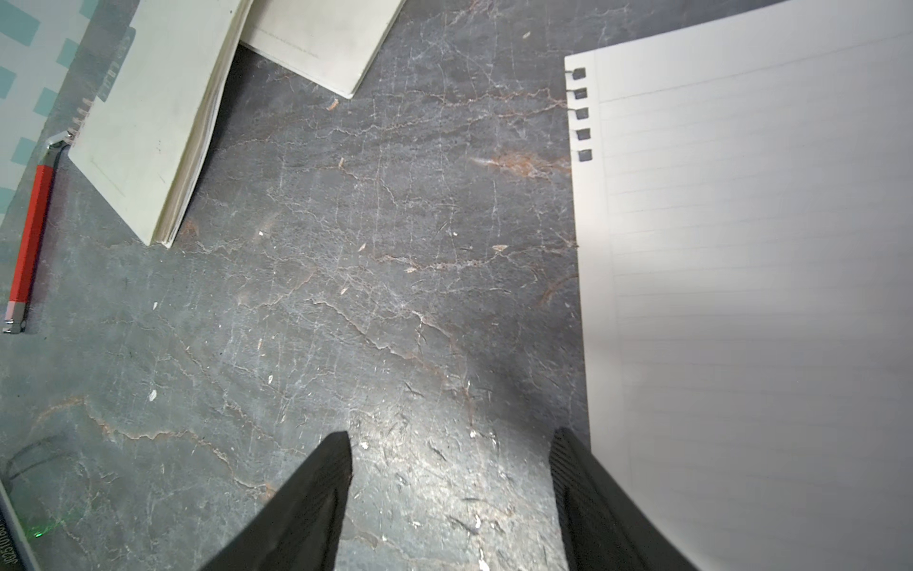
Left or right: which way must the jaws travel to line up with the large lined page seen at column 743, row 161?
Right.

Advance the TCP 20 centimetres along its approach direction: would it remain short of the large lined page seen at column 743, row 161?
No.

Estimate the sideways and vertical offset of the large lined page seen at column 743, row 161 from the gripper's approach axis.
Right 11.4 centimetres / up 7.0 centimetres.

